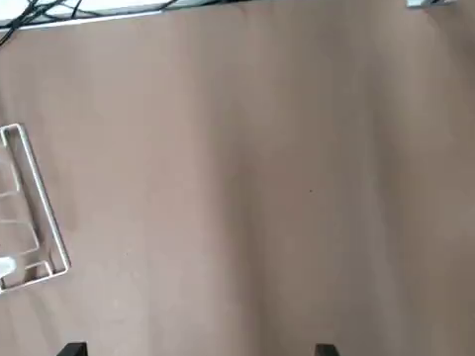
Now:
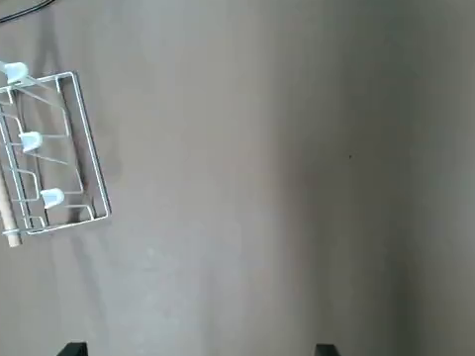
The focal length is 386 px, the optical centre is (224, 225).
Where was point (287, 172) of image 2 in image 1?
[250, 211]
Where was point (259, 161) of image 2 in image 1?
[221, 202]
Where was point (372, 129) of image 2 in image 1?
[330, 162]
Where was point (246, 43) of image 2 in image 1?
[199, 85]
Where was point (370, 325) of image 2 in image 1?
out of view
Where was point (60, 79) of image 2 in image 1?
[6, 132]
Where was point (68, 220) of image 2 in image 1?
[25, 278]
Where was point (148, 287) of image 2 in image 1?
[117, 340]
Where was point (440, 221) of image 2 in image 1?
[403, 247]
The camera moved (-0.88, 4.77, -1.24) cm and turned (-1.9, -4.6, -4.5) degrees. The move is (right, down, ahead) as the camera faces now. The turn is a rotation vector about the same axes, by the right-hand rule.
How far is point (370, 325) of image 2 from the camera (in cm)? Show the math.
In image 1: out of view, so can't triangulate
Estimated depth ≈ 62.8 cm
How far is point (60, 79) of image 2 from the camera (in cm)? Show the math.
In image 1: (6, 132)
Lens distortion: small
Corrected for the turn = (6, 132) rotated by (1.9, 4.6, 4.5) degrees = (51, 107)
Shift in y = 107 − 79 = 28 px
Pixels from centre = 107 − 225 = -118 px
Depth = (focal length × move down − pixels from centre × move ahead) ÷ shift = (386 × 4.77 − (-118) × (-1.24)) ÷ 28 = (1841.22 − 146.32) ÷ 28 = 1694.9 ÷ 28 = 60.5 cm
